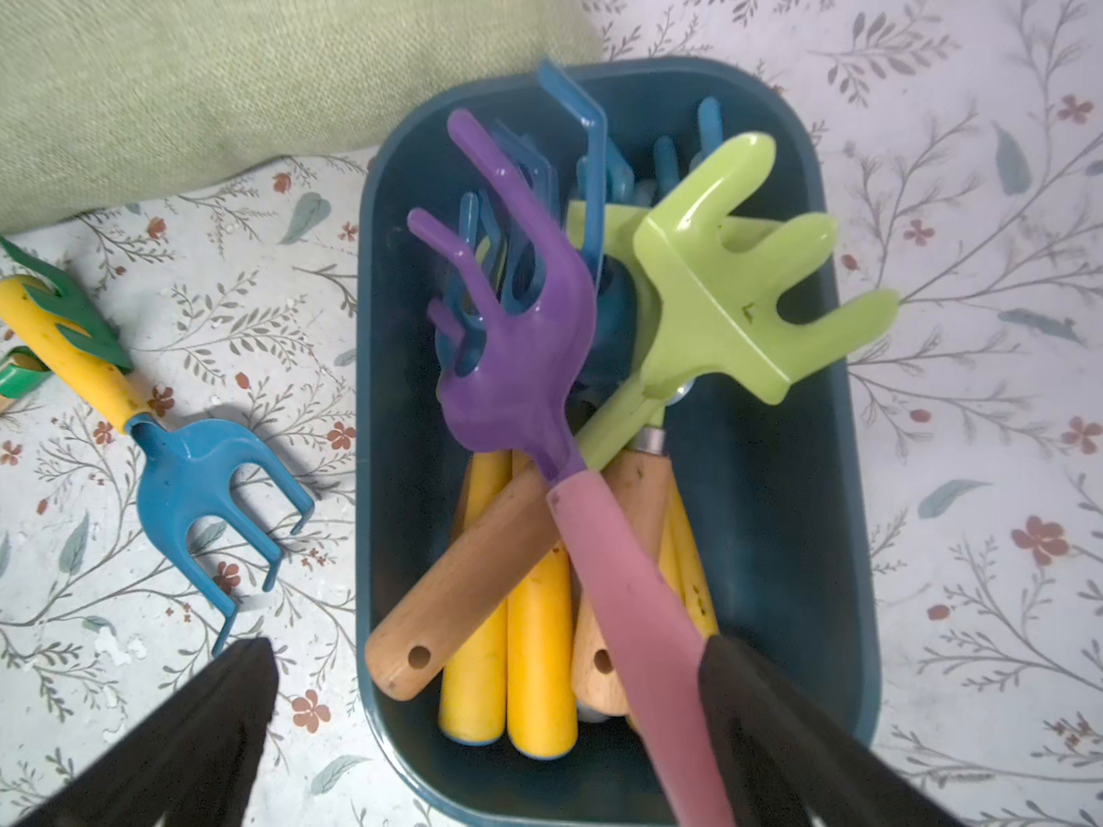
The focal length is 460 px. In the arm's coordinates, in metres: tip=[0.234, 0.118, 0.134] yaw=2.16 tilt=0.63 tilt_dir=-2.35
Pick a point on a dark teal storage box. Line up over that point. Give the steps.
Dark teal storage box: at (765, 463)
Spot straight below the gripper: (519, 589)
Gap right in the picture ≈ 0.100 m
Gap up in the picture ≈ 0.044 m
Picture right, in the arm's axes = (cos(yaw), sin(yaw)) = (cos(2.16), sin(2.16)) = (-0.556, 0.831)
Picture up, in the arm's axes = (-sin(yaw), cos(yaw)) = (-0.831, -0.556)
Move = gap right × picture right + gap up × picture up = 0.100 × (-0.556, 0.831) + 0.044 × (-0.831, -0.556) = (-0.092, 0.059) m
Target = tip + move = (0.234, 0.118) + (-0.092, 0.059) = (0.142, 0.177) m
Length of the move = √((-0.092)² + 0.059²) = 0.109 m
Lined up before the move (within 0.02 m)? 0.109 ≥ 0.02, so no
